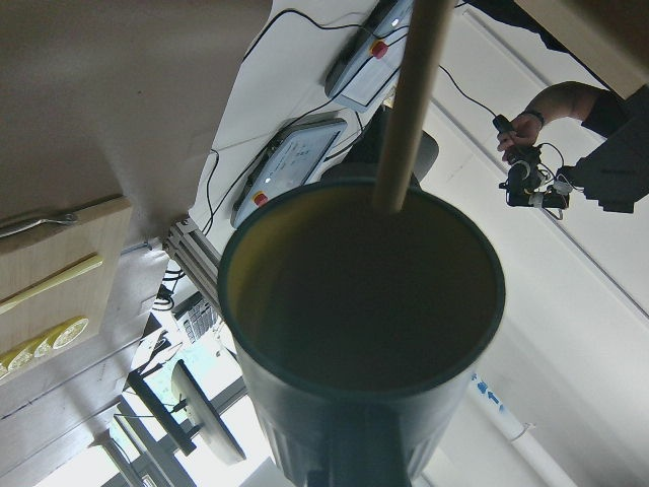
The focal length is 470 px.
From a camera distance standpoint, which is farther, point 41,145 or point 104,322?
point 104,322

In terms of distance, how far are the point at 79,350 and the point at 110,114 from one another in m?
0.539

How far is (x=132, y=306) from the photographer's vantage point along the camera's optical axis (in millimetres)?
815

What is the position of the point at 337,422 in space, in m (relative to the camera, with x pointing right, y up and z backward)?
(0.003, -0.042, -0.111)

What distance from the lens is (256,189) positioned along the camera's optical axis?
38.78 inches

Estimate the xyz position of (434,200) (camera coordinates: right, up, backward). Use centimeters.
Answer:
(3.4, 1.4, -14.8)

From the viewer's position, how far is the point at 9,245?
0.438 metres

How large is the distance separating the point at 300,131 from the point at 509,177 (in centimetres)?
47.4

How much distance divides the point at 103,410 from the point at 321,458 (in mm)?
1332

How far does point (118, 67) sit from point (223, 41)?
0.347 ft

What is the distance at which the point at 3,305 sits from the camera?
1.612 ft

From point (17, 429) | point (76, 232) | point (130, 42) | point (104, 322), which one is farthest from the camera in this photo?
point (17, 429)

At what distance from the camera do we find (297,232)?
16.1 cm

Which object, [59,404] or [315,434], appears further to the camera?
[59,404]

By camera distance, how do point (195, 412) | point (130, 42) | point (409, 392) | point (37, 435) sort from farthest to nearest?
point (195, 412) → point (37, 435) → point (130, 42) → point (409, 392)

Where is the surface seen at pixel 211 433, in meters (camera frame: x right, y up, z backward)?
(-0.325, -0.537, -1.350)

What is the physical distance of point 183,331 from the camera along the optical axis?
1507 mm

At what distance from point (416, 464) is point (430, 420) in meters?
0.026

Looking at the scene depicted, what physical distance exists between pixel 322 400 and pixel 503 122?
1.193m

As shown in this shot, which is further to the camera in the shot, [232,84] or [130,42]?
[232,84]

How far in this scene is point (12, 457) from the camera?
3.316 feet

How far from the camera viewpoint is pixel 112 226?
0.530m

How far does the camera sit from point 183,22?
386 mm
